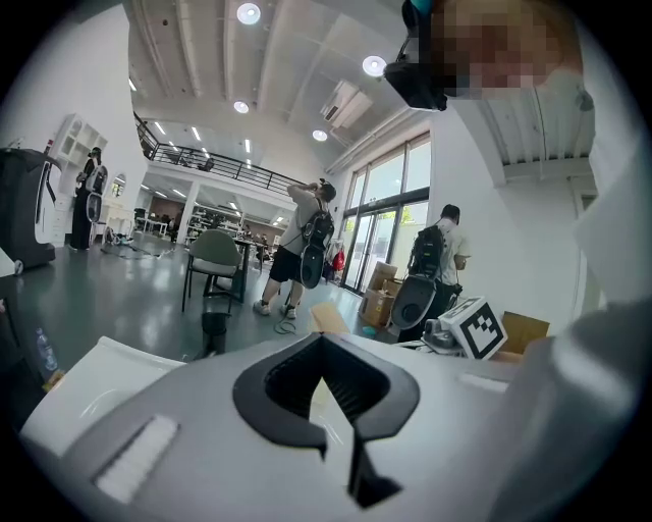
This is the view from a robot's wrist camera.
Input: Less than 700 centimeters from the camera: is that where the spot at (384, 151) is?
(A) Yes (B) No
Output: A
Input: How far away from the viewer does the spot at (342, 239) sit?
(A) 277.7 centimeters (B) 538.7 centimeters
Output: B
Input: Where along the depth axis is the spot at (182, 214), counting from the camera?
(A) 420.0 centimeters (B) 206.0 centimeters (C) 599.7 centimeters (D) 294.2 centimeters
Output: A
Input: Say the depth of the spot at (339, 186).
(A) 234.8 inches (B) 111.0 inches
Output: A
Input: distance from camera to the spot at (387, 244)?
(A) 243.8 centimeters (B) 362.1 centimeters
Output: B
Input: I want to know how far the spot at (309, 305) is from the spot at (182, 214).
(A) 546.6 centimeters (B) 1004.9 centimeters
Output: A
